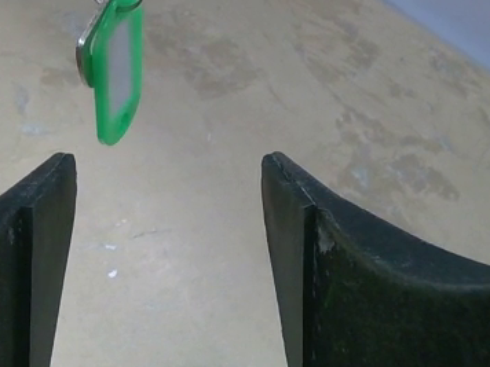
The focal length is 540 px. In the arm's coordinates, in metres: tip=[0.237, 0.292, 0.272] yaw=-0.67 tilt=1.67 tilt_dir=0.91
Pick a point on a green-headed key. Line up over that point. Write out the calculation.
Green-headed key: pixel (117, 68)
Where the gripper would land: (168, 163)
Offset right in the image ~ -0.016 m
Offset up in the image ~ 0.013 m
Image right, in the arm's axes = (cos(yaw), sin(yaw)) = (cos(-0.67), sin(-0.67)) = (0.784, -0.621)
Image up, in the arm's axes = (-sin(yaw), cos(yaw)) = (0.621, 0.784)
Move = offset right * image right + offset up * image up = -0.016 * (0.784, -0.621) + 0.013 * (0.621, 0.784) = (-0.004, 0.020) m
Goal = tip + move = (0.237, 0.292) + (-0.004, 0.020) = (0.233, 0.312) m
Length of the move = sqrt((-0.004)**2 + 0.020**2) = 0.02040 m
Already lined up (within 0.02 m)? 0.02040 >= 0.02, so no
